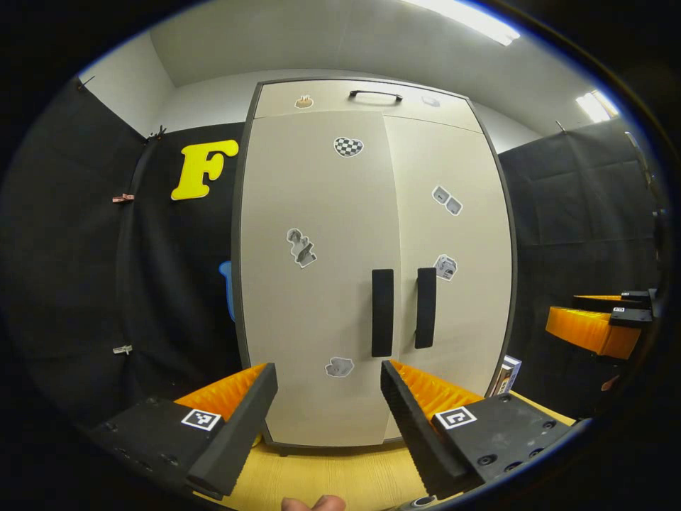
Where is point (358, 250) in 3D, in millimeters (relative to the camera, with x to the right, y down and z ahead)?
(26, -9, 325)

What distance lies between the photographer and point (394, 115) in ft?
1.244

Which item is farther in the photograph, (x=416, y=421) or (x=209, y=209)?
(x=209, y=209)

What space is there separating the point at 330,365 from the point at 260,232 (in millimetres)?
257

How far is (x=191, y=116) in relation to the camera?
78.0 cm

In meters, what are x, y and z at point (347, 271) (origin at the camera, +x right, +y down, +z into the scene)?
(0.011, 0.026, 0.320)

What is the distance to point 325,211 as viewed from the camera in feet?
1.070

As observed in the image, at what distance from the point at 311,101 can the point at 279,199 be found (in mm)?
273

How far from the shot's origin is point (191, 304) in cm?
74.4

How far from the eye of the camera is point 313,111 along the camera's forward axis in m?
0.370

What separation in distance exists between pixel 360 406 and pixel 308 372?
0.120m

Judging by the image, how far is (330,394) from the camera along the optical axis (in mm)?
307

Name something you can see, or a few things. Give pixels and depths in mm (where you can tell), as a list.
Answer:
- checkered heart sticker [347,146]: 341 mm
- thin black drawer handle [375,94]: 378 mm
- pale yellow wooden tabletop [328,475]
- tall light-grey cabinet [272,284]: 323 mm

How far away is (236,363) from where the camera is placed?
0.783m

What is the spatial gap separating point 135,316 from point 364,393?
3.097 feet

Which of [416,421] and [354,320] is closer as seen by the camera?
[416,421]

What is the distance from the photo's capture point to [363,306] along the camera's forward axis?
318 millimetres

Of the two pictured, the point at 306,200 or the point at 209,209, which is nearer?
the point at 306,200
